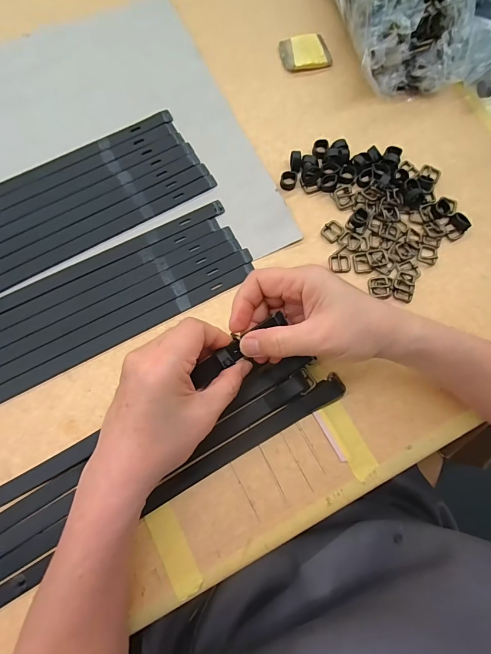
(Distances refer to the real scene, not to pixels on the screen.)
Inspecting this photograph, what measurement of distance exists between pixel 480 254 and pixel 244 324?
0.284 metres

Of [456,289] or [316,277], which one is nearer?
[316,277]

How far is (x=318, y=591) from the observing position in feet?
1.017

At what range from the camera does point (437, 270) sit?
0.367m

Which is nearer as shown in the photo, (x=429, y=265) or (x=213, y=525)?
(x=213, y=525)

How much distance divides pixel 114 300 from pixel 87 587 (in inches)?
9.18

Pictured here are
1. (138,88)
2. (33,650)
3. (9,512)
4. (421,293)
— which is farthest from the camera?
(138,88)

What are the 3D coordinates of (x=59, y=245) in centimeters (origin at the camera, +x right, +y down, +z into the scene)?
(-19.4, -8.5, 36.4)

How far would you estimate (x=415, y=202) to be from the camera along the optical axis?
14.93 inches

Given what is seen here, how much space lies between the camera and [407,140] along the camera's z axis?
0.407 m

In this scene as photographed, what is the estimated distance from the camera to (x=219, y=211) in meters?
0.374

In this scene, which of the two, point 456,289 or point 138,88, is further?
point 138,88

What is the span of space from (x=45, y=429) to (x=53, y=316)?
107 mm

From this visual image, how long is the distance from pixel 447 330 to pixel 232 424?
0.195 meters

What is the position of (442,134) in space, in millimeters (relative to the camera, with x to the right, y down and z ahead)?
(238, -233, 421)

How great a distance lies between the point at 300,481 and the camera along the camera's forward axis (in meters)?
0.309

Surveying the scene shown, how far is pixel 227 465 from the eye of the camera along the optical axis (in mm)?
312

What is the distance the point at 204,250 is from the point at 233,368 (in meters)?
0.146

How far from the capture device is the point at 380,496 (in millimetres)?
431

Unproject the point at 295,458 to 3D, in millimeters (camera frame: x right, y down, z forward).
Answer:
(45, 118, 315)

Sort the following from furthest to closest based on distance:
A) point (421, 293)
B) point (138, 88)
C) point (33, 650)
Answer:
1. point (138, 88)
2. point (421, 293)
3. point (33, 650)

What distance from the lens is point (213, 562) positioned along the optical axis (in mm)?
290

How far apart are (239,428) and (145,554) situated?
12.7 cm
